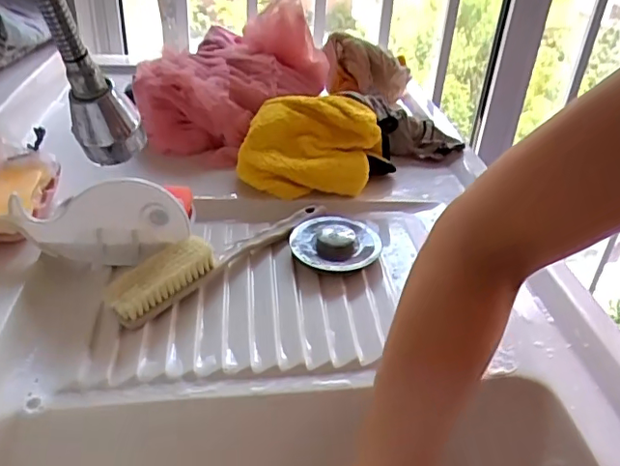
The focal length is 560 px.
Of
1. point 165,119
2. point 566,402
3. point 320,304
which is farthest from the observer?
point 165,119

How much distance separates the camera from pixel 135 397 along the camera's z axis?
0.394 metres

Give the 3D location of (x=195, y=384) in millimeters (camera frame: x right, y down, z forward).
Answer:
(-82, 109, 400)

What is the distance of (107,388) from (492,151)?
1.005m

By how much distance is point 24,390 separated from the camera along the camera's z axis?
15.58 inches

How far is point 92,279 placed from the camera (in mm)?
521

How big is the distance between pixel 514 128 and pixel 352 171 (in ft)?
2.370

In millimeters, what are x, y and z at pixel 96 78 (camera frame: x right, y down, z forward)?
(-122, -88, 318)

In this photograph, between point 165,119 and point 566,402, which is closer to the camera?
point 566,402

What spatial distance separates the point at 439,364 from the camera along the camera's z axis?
34.0 cm

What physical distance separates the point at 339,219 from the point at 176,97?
249 mm

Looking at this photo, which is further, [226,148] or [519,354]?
[226,148]

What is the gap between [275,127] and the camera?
586 mm

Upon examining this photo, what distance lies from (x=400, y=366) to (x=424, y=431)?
0.041m

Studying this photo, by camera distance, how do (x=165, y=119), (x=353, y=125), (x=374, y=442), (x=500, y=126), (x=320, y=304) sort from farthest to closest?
(x=500, y=126), (x=165, y=119), (x=353, y=125), (x=320, y=304), (x=374, y=442)

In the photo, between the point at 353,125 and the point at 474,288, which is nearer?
the point at 474,288

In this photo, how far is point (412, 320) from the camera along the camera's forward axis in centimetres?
34.5

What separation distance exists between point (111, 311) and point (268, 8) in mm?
386

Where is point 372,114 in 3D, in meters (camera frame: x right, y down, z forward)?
(0.066, -0.126, 0.591)

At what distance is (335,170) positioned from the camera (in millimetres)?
579

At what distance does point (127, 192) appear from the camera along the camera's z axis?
0.468 metres

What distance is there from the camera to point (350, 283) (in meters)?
0.482

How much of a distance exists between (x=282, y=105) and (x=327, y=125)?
2.30 inches
